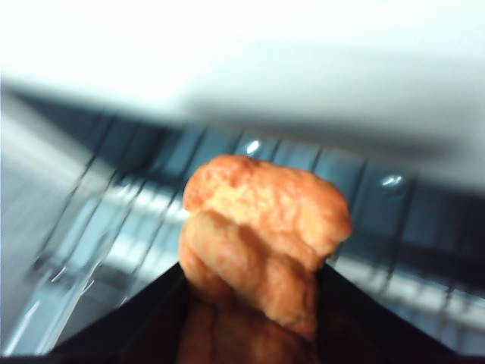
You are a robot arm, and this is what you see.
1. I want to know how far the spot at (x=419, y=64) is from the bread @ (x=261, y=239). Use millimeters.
69
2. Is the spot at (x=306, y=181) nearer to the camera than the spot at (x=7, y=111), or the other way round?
spot at (x=306, y=181)
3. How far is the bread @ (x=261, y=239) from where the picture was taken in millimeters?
104
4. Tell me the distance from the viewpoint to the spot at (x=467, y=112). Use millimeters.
113
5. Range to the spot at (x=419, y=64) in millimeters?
100
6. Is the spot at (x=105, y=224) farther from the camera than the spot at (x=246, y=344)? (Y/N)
Y
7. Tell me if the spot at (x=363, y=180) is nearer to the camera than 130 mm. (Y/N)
N
